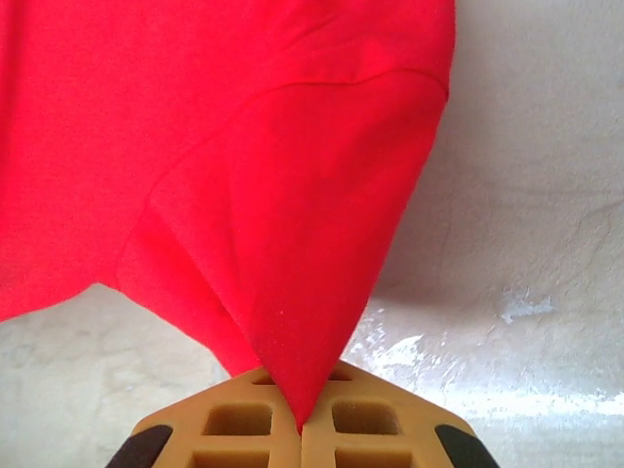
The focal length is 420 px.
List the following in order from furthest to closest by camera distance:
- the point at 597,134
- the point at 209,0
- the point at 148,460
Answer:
the point at 209,0 > the point at 597,134 > the point at 148,460

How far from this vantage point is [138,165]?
0.941ft

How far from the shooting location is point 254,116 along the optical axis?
225mm

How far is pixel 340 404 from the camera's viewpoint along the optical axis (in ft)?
0.238

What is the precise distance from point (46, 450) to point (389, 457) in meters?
0.453

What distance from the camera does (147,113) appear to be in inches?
10.87

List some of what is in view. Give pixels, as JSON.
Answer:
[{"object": "t-shirt", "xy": [304, 239]}]

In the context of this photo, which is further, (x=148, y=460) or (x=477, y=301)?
(x=477, y=301)

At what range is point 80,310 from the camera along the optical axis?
0.344m

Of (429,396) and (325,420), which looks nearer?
(325,420)

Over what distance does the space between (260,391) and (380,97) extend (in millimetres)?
151

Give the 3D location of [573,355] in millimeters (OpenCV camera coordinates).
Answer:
(104, 49, 170)

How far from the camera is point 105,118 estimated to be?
0.295 metres

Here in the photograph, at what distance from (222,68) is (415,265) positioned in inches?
6.18

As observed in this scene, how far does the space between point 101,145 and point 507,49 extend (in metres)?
0.266

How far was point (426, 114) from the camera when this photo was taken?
18.6 centimetres

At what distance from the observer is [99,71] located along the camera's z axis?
28.9 cm

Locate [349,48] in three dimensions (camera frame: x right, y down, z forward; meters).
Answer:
(0.018, -0.089, 0.199)
